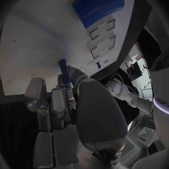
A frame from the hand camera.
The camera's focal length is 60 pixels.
* **foreground pick, the surface at column 67, row 34 vs the small blue peg @ column 63, row 70:** the surface at column 67, row 34
* **the surface at column 95, row 58 z distance from camera:** 19.1 cm
* **the surface at column 123, row 39 depth from viewpoint:** 14.0 cm
* **greater camera distance (the surface at column 89, row 33, the surface at column 57, row 61):** the surface at column 57, row 61
* **depth of the surface at column 45, row 57:** 8.6 cm
* **the surface at column 126, row 42 distance from lens:** 17.0 cm
* **spatial distance the surface at column 67, row 34 to the small blue peg @ column 63, row 70:** 5.8 cm
* **spatial distance the surface at column 89, row 33 to the surface at column 57, row 61:** 8.0 cm
